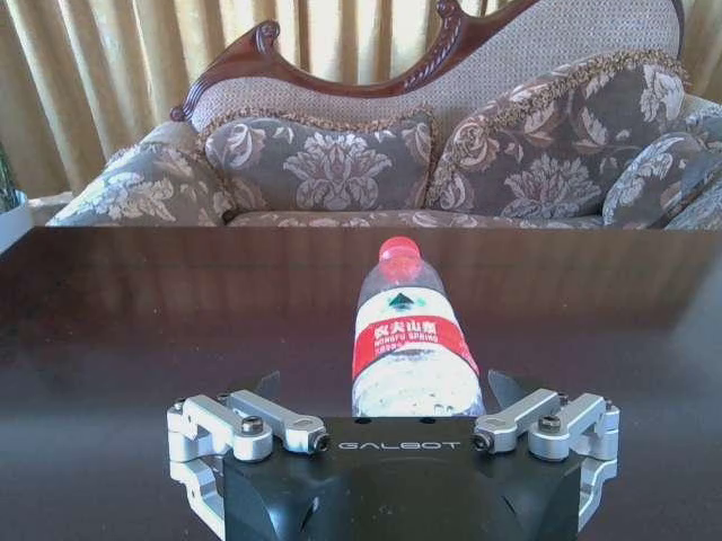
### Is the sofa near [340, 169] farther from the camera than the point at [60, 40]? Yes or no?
no

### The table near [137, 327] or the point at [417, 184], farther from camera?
the point at [417, 184]

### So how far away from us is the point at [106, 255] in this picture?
41.0 cm

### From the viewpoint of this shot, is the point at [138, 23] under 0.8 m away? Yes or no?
no

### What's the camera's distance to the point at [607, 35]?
137.2 cm

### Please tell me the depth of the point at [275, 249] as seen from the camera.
42.5 cm

